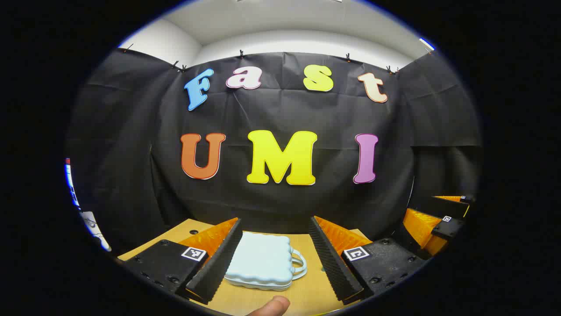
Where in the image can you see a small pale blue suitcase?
[262,261]

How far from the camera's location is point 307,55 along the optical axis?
0.698m

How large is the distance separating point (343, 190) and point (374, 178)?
225 millimetres

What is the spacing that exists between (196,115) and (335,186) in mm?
943

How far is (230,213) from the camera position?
2.316 ft

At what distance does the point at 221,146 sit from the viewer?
0.713 metres

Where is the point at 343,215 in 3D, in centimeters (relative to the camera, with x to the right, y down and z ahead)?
(37.0, 35.7, 69.8)

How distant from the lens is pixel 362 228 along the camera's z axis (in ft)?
2.284

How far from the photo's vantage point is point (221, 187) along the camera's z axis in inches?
27.91

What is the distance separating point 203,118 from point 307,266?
3.384ft

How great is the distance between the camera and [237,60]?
713 millimetres

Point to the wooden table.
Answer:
[307,293]

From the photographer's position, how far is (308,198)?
692 mm

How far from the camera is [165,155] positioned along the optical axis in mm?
676

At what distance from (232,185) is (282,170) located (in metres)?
0.281

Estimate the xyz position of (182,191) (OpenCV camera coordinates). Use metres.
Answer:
(-0.599, 0.216, 0.704)
